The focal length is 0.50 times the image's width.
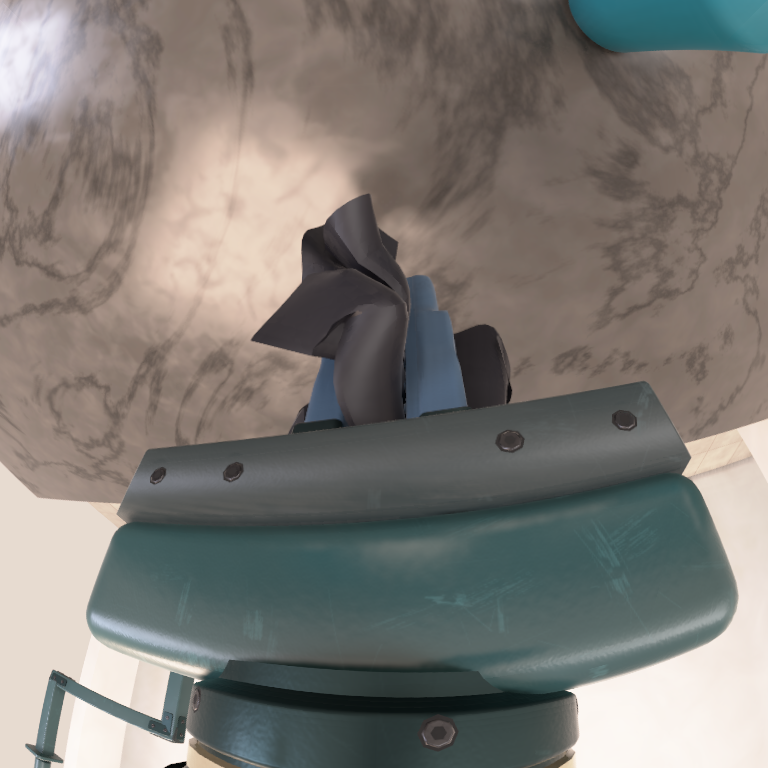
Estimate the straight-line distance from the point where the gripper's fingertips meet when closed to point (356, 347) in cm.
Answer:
7.1

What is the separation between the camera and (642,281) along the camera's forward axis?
0.803 ft

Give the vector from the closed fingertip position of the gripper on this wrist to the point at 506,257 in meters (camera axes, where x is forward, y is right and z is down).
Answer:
(0.094, 0.080, -0.054)

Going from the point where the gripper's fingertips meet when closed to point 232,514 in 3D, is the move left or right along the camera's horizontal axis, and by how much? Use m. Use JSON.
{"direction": "left", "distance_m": 0.030}

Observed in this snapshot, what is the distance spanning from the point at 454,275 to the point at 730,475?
2627 mm

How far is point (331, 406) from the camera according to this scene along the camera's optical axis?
0.094 m

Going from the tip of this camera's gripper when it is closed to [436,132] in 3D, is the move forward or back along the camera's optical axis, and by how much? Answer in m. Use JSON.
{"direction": "forward", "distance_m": 0.042}

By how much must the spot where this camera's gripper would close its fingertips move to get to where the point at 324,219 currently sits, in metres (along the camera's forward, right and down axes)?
(0.081, -0.042, -0.074)

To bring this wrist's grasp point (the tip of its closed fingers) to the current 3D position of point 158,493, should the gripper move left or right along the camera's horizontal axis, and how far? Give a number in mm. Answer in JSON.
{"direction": "left", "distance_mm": 51}

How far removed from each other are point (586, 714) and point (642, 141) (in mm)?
2002

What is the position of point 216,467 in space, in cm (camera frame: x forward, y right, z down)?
(7.0, -3.3, 1.7)

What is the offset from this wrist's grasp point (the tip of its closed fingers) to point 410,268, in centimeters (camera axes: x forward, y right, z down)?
(10.4, 1.4, -4.6)

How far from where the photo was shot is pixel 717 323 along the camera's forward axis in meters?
0.261

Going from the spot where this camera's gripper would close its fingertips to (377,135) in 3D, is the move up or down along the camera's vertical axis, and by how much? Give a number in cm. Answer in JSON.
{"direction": "up", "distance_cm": 11.4}

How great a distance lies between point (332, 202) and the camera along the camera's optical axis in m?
0.223

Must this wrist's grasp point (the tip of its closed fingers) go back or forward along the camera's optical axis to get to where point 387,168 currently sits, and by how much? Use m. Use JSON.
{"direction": "forward", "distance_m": 0.058}

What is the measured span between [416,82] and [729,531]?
2.527m

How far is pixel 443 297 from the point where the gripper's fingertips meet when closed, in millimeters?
127

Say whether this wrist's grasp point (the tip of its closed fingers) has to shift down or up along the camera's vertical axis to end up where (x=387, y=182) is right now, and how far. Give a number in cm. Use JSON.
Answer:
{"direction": "up", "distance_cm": 9.2}

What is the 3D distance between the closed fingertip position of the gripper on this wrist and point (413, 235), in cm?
11.0
